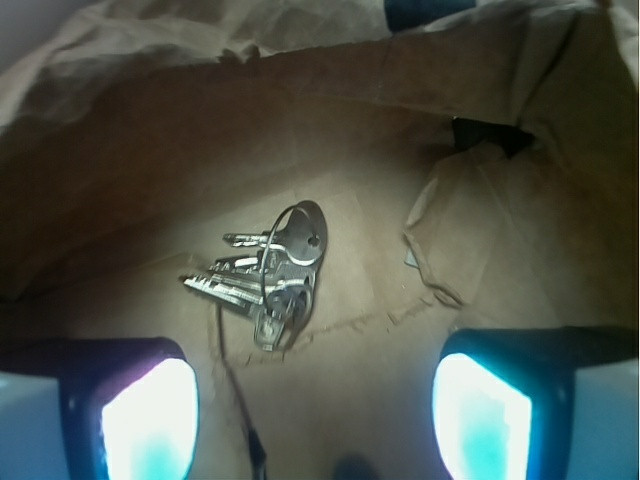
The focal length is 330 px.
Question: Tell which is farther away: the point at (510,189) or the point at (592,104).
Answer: the point at (510,189)

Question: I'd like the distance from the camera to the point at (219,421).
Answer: about 14.1 cm

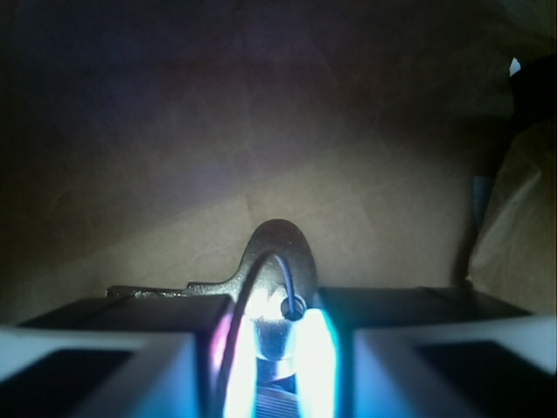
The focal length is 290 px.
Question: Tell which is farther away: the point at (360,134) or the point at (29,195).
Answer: the point at (360,134)

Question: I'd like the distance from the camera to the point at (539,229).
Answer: about 7.7 cm

